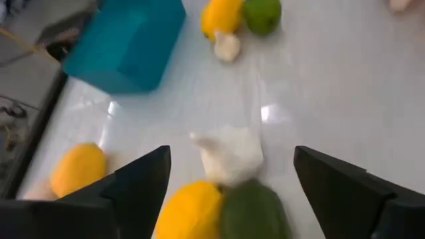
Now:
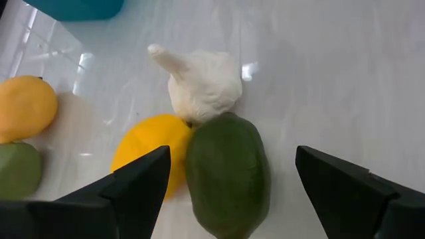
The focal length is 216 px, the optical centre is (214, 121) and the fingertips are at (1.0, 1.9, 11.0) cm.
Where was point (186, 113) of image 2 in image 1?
[217, 180]
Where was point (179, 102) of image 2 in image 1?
[211, 171]
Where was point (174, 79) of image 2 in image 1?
[207, 153]
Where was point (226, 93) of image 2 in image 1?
[250, 162]
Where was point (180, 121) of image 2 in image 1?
[212, 187]
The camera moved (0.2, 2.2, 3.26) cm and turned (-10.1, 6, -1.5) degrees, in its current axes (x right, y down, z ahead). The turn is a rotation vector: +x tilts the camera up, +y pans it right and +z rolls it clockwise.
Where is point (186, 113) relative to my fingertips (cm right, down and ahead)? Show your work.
In image 1: (217, 180)
Lens distortion: small
Corrected for the turn = (217, 180) rotated by (10.1, -6, 1.5) degrees = (194, 140)
Disparity in y = 140 − 113 = 27 px
Pixels from centre = 140 − 121 = 19 px
Depth = (focal length × move down − pixels from centre × move ahead) ÷ disparity = (216 × 2.2 − 19 × 3.26) ÷ 27 = (475.2 − 61.94) ÷ 27 = 413.26 ÷ 27 = 15.3 cm
Right of the camera = (x − centre x) × depth ÷ focal length = (186 − 214) × 15.3 ÷ 216 = -2.0 cm
Down from the camera = (y − centre y) × depth ÷ focal length = (113 − 121) × 15.3 ÷ 216 = -0.6 cm
From the fingertips = (right, down, depth) − fingertips = (-2.0, -0.6, 15.3) − (1.0, 1.9, 11.0) = (-3.0, -2.5, 4.3) cm
Would closing now pinch that exact spot? no
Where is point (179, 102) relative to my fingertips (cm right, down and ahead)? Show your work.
In image 1: (211, 171)
Lens distortion: small
Corrected for the turn = (211, 171) rotated by (10.1, -6, 1.5) degrees = (188, 132)
Disparity in y = 132 − 102 = 30 px
Pixels from centre = 132 − 121 = 11 px
Depth = (focal length × move down − pixels from centre × move ahead) ÷ disparity = (216 × 2.2 − 11 × 3.26) ÷ 30 = (475.2 − 35.86) ÷ 30 = 439.34 ÷ 30 = 14.6 cm
Right of the camera = (x − centre x) × depth ÷ focal length = (179 − 214) × 14.6 ÷ 216 = -2.4 cm
Down from the camera = (y − centre y) × depth ÷ focal length = (102 − 121) × 14.6 ÷ 216 = -1.3 cm
From the fingertips = (right, down, depth) − fingertips = (-2.4, -1.3, 14.6) − (1.0, 1.9, 11.0) = (-3.4, -3.2, 3.6) cm
Would closing now pinch that exact spot? no
